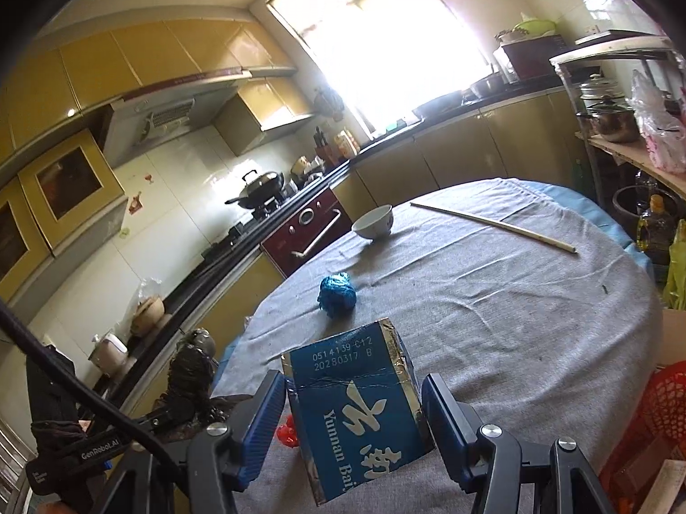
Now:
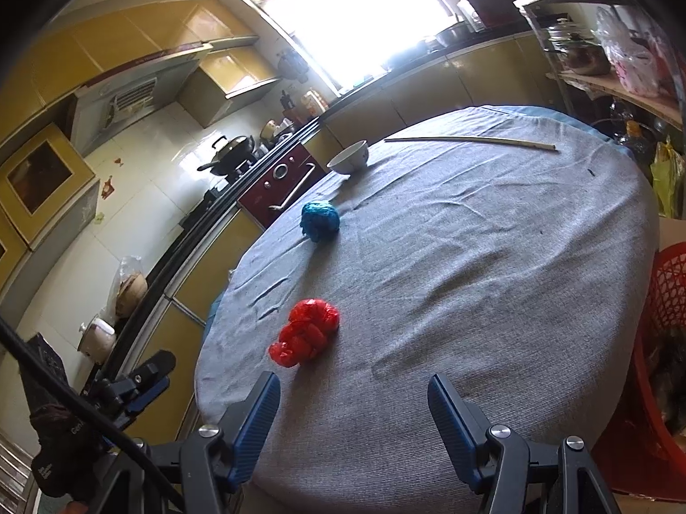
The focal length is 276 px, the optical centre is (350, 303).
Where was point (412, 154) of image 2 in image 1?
[435, 230]
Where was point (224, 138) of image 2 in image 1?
[255, 172]
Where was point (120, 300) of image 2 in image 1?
[136, 321]
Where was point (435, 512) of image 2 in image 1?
out of view
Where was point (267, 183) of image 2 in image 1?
[291, 228]
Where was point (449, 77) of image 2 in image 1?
[480, 131]
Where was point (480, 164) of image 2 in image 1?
[499, 260]
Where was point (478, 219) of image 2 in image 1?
[485, 331]
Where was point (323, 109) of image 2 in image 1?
[354, 151]
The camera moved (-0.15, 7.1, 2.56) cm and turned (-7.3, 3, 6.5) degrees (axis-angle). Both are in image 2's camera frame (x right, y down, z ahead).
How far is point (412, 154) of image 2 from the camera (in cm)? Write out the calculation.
Same point in image 1: (435, 230)
Lens distortion: too large to triangulate
Estimated depth ~ 51.1 cm
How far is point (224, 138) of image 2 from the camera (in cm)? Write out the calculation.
Same point in image 1: (255, 172)
Lens distortion: too large to triangulate
Estimated depth ~ 120.4 cm
